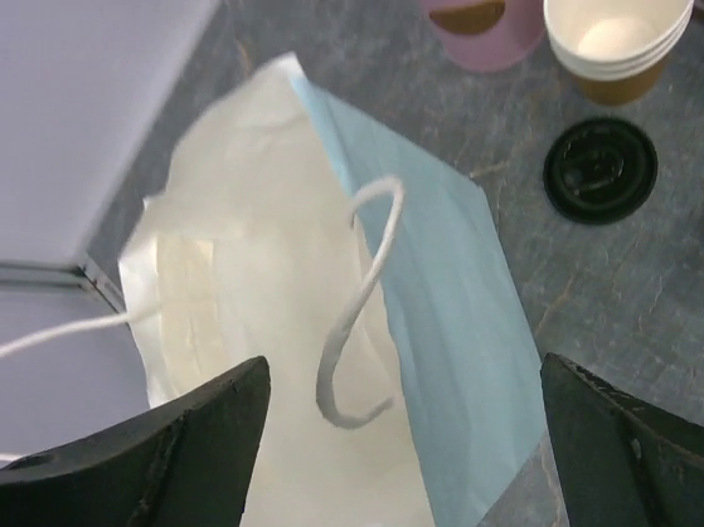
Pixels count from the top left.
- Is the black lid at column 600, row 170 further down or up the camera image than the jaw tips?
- up
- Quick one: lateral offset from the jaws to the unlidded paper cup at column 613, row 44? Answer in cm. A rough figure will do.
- 16 centimeters to the right
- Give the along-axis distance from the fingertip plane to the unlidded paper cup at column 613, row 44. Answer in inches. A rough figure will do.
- ~12 inches
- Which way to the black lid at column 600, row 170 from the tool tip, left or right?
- right
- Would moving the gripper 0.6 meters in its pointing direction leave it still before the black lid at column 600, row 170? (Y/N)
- N
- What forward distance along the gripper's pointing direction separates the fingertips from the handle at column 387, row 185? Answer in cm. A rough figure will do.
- ~11 centimeters
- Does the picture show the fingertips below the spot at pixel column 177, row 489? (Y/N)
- N
